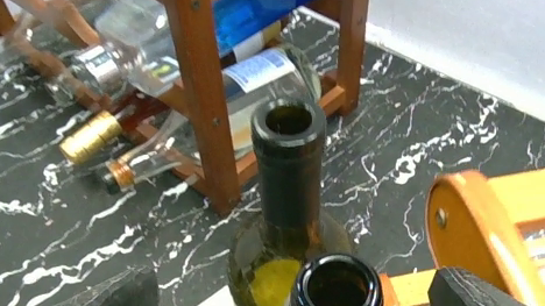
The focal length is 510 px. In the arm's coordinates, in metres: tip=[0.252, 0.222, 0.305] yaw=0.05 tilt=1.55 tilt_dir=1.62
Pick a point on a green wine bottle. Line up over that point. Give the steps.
Green wine bottle: at (289, 233)
Where the gripper would land: (296, 282)
Error right in the picture ~ -0.007 m
Error up in the picture ~ 0.061 m
Picture right, in the arm's axes = (cos(yaw), sin(yaw)) = (cos(0.05), sin(0.05)) = (0.999, 0.050)
Picture up, in the arm's axes = (-sin(yaw), cos(yaw)) = (-0.050, 0.999)
Move = error right * picture right + error up * picture up = -0.007 * (0.999, 0.050) + 0.061 * (-0.050, 0.999) = (-0.010, 0.061) m
Target = tip + move = (0.252, 0.222) + (-0.010, 0.061) = (0.242, 0.283) m
Distance to move = sqrt((-0.010)**2 + 0.061**2) = 0.062 m
Lined up before moving (within 0.02 m)? 0.062 >= 0.02, so no
